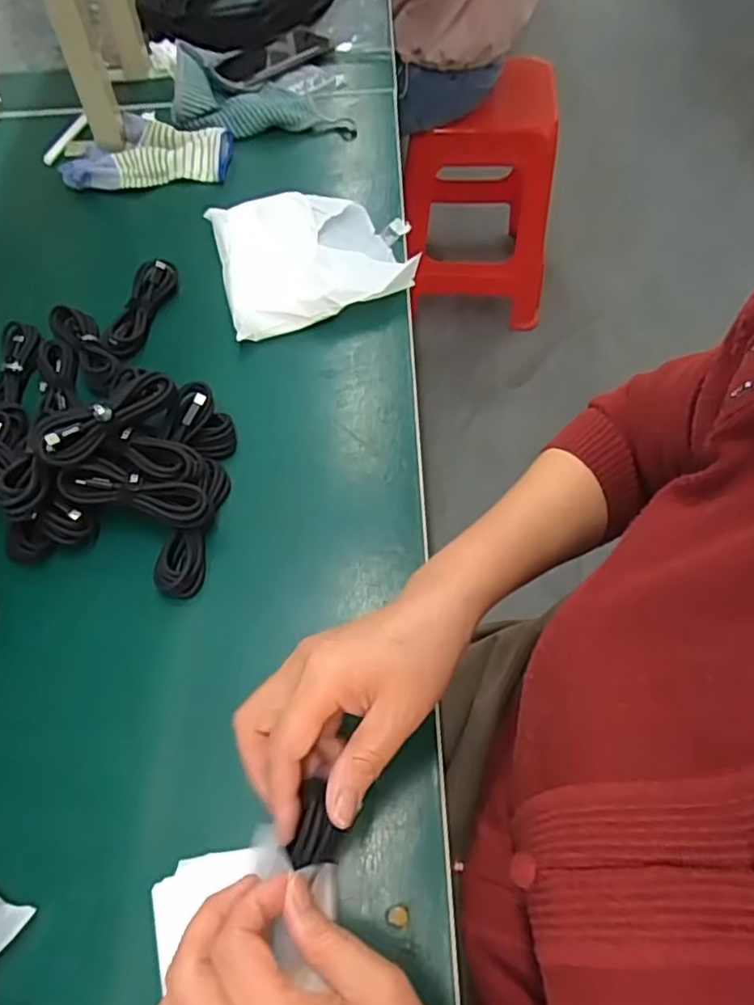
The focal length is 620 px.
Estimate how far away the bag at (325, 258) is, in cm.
59.5
